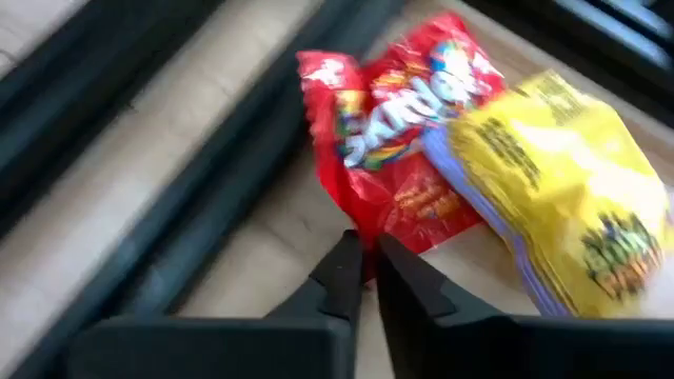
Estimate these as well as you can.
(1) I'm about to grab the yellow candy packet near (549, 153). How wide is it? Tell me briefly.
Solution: About 0.060 meters across.
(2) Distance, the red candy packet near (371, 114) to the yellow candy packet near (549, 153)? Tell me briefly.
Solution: Estimated: 0.050 meters.
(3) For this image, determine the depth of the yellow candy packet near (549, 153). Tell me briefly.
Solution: Maybe 0.091 meters.
